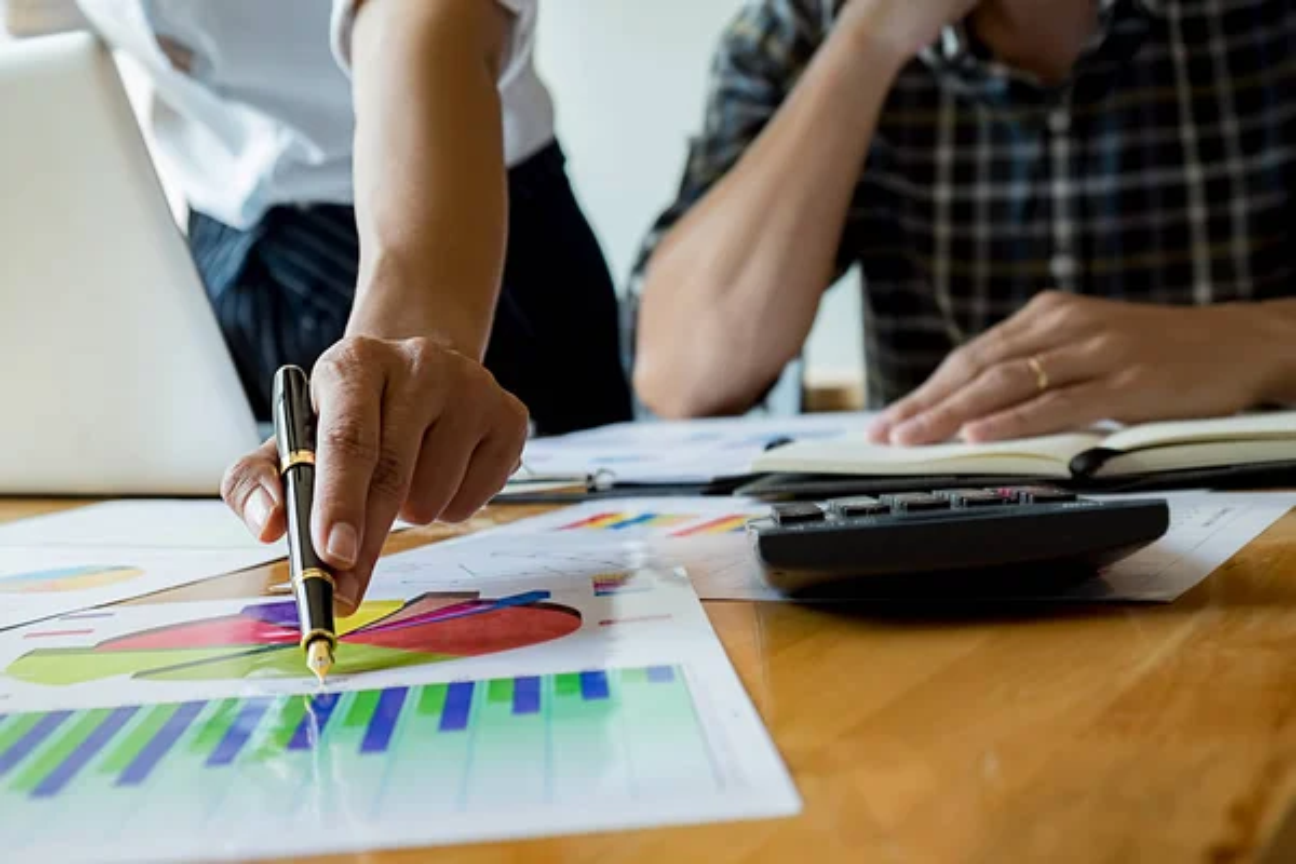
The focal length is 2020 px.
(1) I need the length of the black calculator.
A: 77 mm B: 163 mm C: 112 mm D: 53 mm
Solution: B
